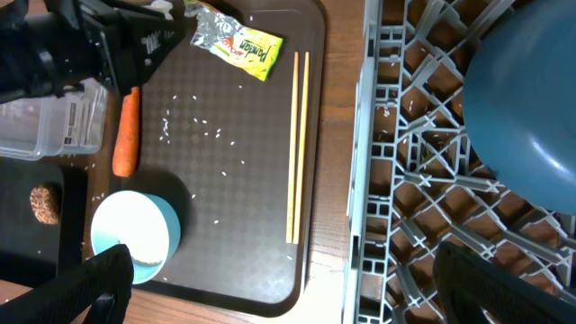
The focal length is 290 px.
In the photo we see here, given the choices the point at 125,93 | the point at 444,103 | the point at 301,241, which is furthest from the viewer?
the point at 301,241

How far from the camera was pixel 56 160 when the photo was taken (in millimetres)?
460

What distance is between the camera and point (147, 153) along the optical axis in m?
0.42

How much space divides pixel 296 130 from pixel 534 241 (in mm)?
268

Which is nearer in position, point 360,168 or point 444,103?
point 360,168

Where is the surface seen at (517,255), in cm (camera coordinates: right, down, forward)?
(25.1, 10.2, 31.1)

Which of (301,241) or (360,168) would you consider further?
(301,241)

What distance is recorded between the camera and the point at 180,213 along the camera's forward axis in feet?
1.34

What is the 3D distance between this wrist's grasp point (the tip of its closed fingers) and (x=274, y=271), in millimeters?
302

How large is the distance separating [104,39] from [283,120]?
20.6cm

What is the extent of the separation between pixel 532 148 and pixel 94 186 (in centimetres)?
53.5

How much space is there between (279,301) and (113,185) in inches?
11.57

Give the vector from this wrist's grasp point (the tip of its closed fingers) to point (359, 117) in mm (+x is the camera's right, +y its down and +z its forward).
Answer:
(66, -73, 165)

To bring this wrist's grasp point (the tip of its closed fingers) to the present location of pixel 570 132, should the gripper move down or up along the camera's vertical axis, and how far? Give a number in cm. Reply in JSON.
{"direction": "up", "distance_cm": 5.5}

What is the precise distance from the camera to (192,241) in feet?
1.33

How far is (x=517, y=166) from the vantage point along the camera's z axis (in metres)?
0.23

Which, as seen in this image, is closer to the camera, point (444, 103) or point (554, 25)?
point (554, 25)

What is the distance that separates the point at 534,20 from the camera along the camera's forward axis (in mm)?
226

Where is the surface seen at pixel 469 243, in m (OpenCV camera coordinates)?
(0.192, 0.086, 0.302)

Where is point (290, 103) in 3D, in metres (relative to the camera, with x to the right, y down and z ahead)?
(0.006, -0.072, 0.371)

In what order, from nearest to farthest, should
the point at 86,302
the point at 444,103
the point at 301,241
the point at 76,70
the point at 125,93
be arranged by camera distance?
1. the point at 86,302
2. the point at 76,70
3. the point at 125,93
4. the point at 444,103
5. the point at 301,241

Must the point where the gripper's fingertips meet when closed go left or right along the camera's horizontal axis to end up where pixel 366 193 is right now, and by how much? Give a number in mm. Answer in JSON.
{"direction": "right", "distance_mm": 76}

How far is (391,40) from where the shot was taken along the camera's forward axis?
32.9cm

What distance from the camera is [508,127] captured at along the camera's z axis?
0.23 meters

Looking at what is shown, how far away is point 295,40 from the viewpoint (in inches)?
14.53

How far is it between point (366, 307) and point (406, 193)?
14.5 centimetres

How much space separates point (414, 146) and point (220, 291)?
0.31 m
